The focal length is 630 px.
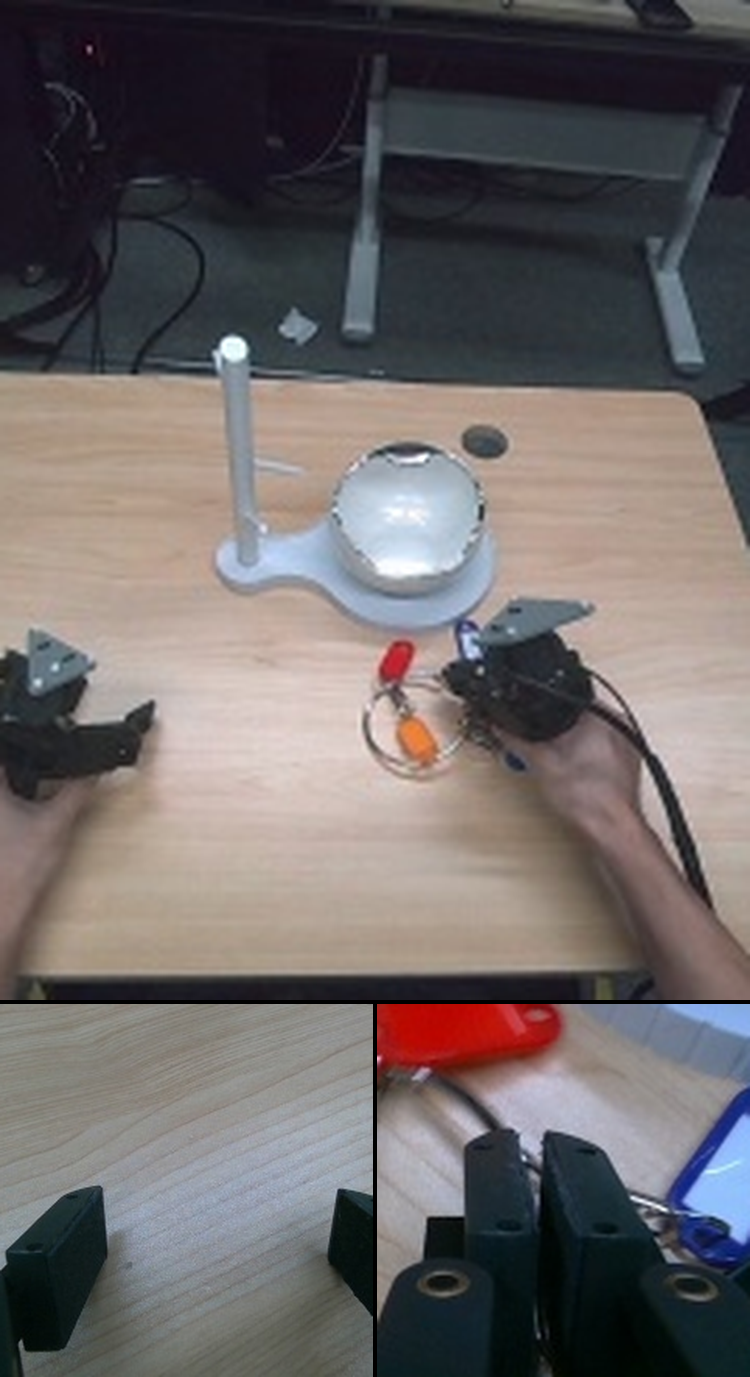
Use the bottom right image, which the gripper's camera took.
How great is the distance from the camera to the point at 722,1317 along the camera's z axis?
0.070 meters

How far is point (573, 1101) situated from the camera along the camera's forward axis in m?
0.143

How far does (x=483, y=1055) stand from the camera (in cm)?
13.8

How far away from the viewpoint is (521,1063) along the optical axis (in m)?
0.145

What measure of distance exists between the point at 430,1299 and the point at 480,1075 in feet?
0.271

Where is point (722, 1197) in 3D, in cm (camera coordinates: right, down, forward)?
(3.2, 0.1, 13.4)

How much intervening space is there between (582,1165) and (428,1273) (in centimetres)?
3.4

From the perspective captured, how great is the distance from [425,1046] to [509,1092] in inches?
0.85

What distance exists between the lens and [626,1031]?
150mm

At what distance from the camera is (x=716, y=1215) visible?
132 millimetres

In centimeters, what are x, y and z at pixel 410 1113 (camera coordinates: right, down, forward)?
(-3.4, -1.7, 13.6)

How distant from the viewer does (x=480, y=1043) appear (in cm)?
13.7

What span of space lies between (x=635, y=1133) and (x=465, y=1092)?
0.125 ft

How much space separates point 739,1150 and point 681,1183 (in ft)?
0.050

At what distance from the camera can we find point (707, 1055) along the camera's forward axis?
14.6cm

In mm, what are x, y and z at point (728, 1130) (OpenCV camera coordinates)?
(35, -13, 141)

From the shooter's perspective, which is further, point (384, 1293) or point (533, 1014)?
point (533, 1014)

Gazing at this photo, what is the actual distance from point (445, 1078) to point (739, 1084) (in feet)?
0.221

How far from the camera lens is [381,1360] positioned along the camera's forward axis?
6.0 centimetres
